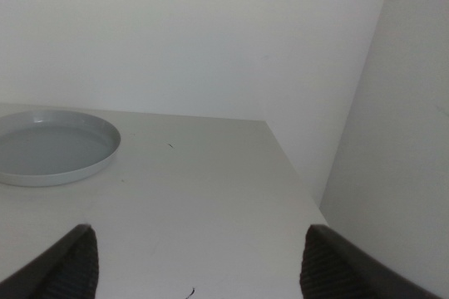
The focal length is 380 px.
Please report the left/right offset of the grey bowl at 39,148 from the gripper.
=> left 19.8 centimeters
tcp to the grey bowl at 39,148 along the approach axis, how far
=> 36.7 centimeters
